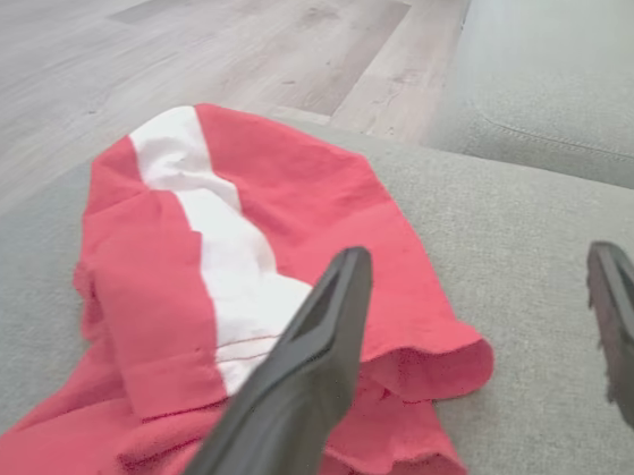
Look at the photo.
Between point (x=354, y=113) and point (x=184, y=256), the lens is nearest to point (x=184, y=256).
The distance from the camera to point (x=155, y=81) is 140 cm.
As far as I can tell, point (x=253, y=403) is 8 cm from the camera.
Out of point (x=417, y=322) and point (x=17, y=70), the one further from the camera is point (x=17, y=70).
As far as I can tell, point (x=130, y=69) is 144 cm from the camera.
